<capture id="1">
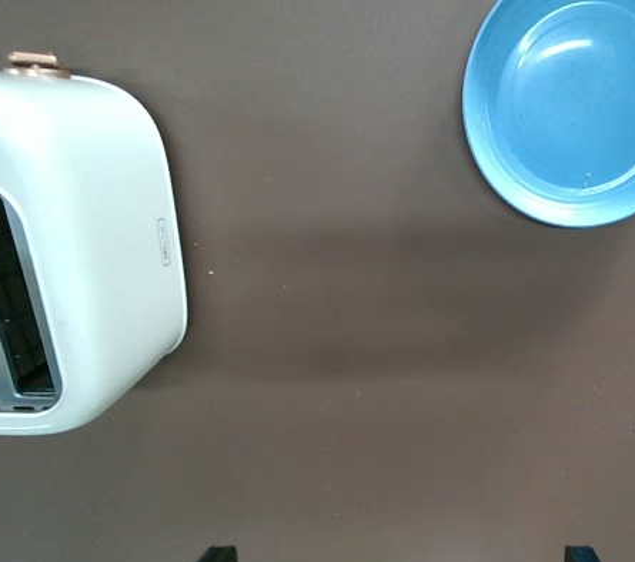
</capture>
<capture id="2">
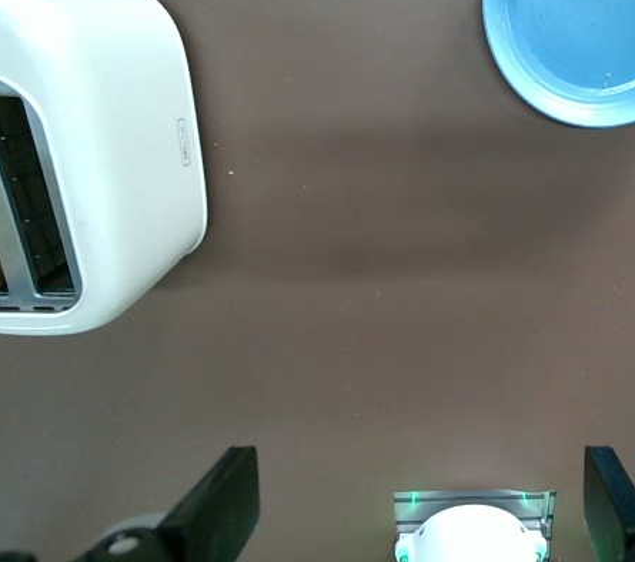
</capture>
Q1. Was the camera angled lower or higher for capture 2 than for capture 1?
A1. lower

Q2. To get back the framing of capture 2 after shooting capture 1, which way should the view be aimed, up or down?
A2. down

